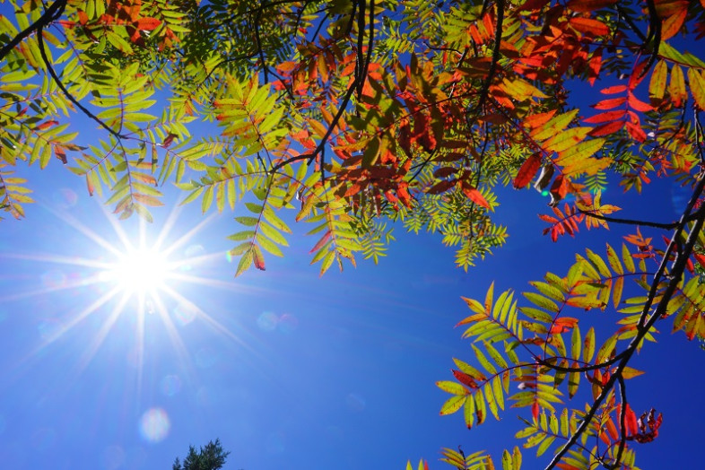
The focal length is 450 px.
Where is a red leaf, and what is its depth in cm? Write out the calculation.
Position in the image: (606, 117)
Opposite edges: (585, 121), (626, 112)
Apparent size = √((626 - 585)² + (121 - 112)²) = 42 px
Physical size ≈ 5.6 cm
Depth = focal length · physical size / apparent size = 450 · 5.6 / 42 = 60.0 cm
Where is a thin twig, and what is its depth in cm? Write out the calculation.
Position in the image: (632, 221)
Opposite edges: (578, 211), (691, 221)
Apparent size = √((691 - 578)² + (221 - 211)²) = 113 px
Physical size ≈ 15.3 cm
Depth = focal length · physical size / apparent size = 450 · 15.3 / 113 = 60.9 cm
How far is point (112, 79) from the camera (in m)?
0.72
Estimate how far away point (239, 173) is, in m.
0.69
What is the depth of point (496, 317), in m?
0.74
